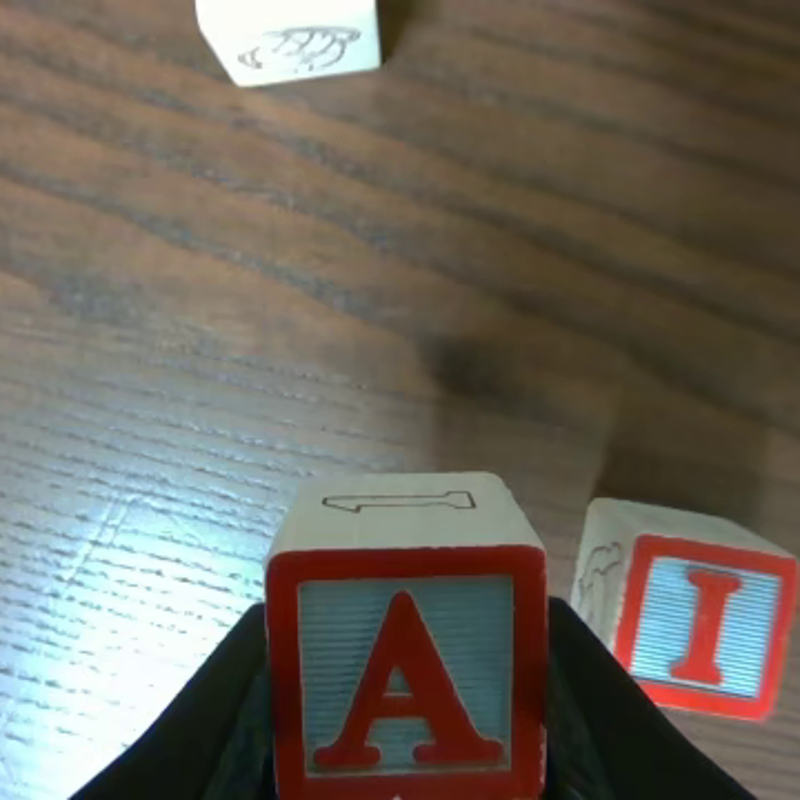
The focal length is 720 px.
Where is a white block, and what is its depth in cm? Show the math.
Position in the image: (303, 41)
Edge pixels: (210, 43), (378, 43)
Apparent span = 378 − 210 = 168 px
Real span ≈ 3.1 cm
Depth = focal length × real span / apparent span = 720 × 3.1 / 168 = 13.3 cm
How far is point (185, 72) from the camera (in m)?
0.15
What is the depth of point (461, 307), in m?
0.15
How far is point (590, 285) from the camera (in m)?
0.15
